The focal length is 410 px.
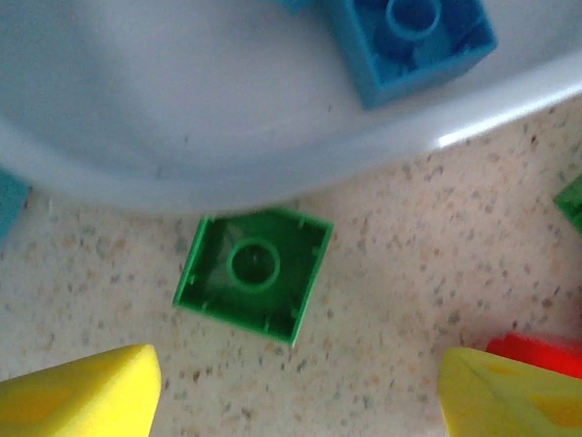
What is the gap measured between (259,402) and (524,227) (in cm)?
9.6

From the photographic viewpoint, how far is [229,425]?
0.12 metres

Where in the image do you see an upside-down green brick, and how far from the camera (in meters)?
(254,272), 0.104 meters

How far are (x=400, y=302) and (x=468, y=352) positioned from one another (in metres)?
0.04

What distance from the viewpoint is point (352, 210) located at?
0.12 m

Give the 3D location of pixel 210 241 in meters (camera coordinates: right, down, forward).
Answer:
(-0.022, 0.006, 0.110)

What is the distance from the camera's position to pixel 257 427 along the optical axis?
0.397 feet

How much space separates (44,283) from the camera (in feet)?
0.40

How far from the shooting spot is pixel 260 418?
0.12 metres

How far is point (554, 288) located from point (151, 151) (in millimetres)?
128

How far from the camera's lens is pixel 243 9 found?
123 millimetres

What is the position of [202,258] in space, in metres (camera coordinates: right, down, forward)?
(-0.024, 0.011, 0.108)

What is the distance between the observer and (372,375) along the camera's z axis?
0.399ft

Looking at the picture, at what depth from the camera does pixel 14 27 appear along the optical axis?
83 mm

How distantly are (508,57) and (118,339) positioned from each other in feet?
0.48
